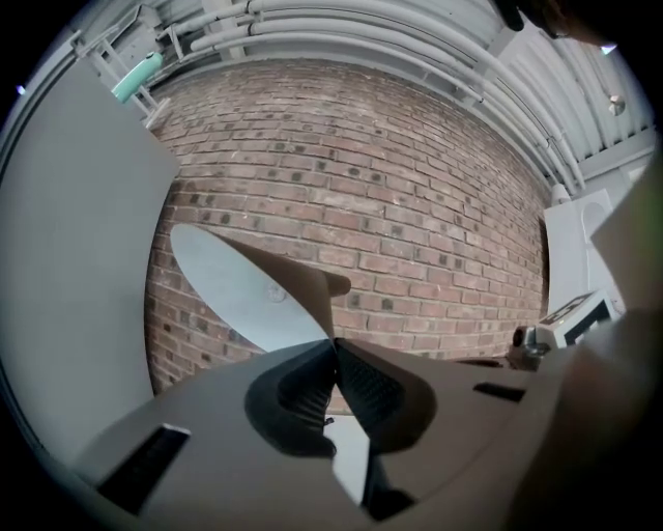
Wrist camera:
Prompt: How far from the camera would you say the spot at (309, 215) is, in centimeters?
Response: ~45 centimeters

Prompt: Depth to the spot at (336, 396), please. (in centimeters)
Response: ~41 centimeters

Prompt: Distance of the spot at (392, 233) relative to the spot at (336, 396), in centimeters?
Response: ~55 centimeters

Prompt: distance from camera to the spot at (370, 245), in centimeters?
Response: ~46 centimeters

